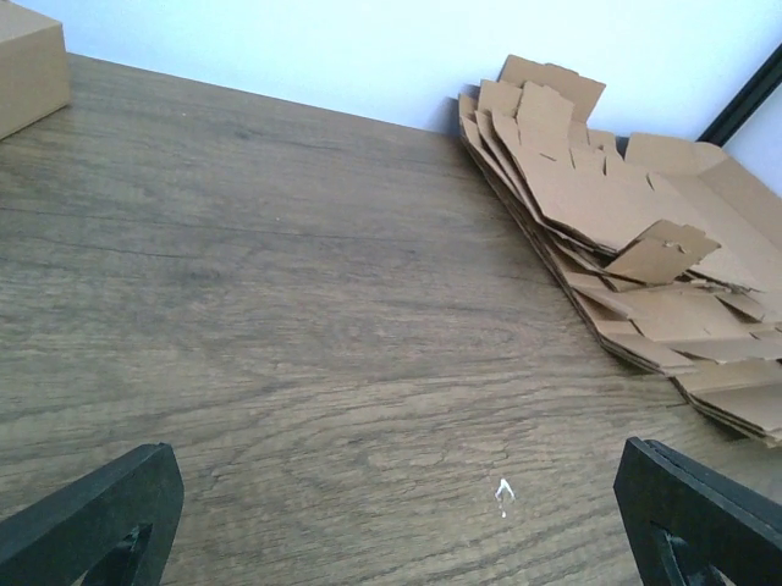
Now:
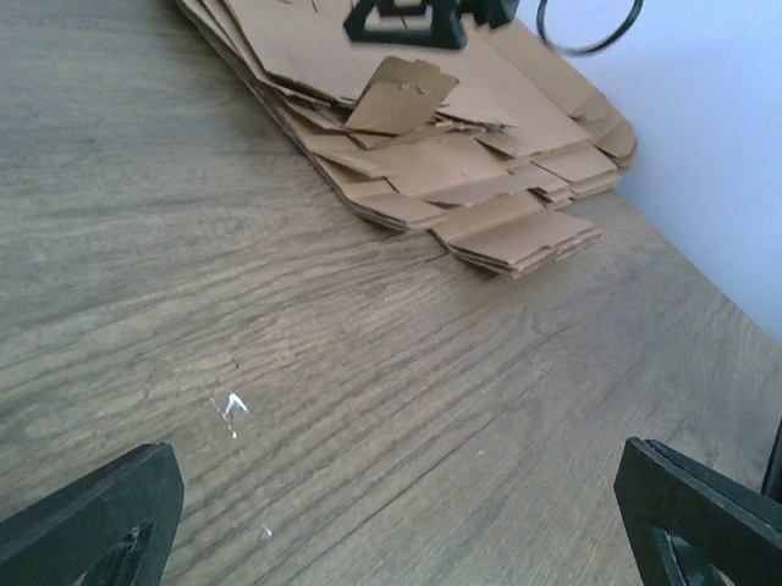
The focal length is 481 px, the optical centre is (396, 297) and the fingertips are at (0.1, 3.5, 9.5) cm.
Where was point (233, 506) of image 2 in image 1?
[501, 576]
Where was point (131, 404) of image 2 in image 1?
[432, 462]
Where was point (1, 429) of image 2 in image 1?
[355, 452]
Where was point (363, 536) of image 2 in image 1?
out of view
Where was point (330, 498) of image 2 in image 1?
out of view
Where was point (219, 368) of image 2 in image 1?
[493, 453]
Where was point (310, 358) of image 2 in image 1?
[564, 467]
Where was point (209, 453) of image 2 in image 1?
[485, 523]
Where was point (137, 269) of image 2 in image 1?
[439, 356]
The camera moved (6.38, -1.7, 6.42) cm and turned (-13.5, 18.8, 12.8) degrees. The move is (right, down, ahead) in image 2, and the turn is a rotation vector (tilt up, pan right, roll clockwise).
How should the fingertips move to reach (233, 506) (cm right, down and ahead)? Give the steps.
Same point in image 1: (501, 576)
Lens distortion: small
Without the rotation = (501, 576) rotated by (13.5, -18.8, -12.8) degrees = (380, 425)
Parallax in x = 380 - 233 = 147 px
Pixels from centre = 380 - 396 = -16 px
Depth = (focal length × move right - pixels from centre × move ahead) / parallax = (481 × 6.38 - (-16) × 6.42) / 147 = (3068.78 - (-102.72)) / 147 = 3171.5 / 147 = 21.6 cm
Right of the camera = (x - centre x) × depth / focal length = (233 - 396) × 21.6 / 481 = -7.3 cm
Down from the camera = (y - centre y) × depth / focal length = (506 - 297) × 21.6 / 481 = 9.4 cm
Offset = (right, down, depth) - fingertips = (-7.3, 9.4, 21.6) - (0.1, 3.5, 9.5) = (-7.4, 5.9, 12.1) cm
Between the fingers? no
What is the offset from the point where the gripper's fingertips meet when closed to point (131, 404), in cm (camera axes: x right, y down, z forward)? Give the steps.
Same point in image 1: (432, 462)
Lens distortion: small
Without the rotation = (432, 462) rotated by (13.5, -18.8, -12.8) degrees = (297, 351)
Parallax in x = 297 - 131 = 166 px
Pixels from centre = 297 - 396 = -99 px
Depth = (focal length × move right - pixels from centre × move ahead) / parallax = (481 × 6.38 - (-99) × 6.42) / 166 = (3068.78 - (-635.58)) / 166 = 3704.36 / 166 = 22.3 cm
Right of the camera ≈ -12.4 cm
Down from the camera ≈ 5.1 cm
Offset = (right, down, depth) - fingertips = (-12.4, 5.1, 22.3) - (0.1, 3.5, 9.5) = (-12.5, 1.6, 12.8) cm
Between the fingers? no
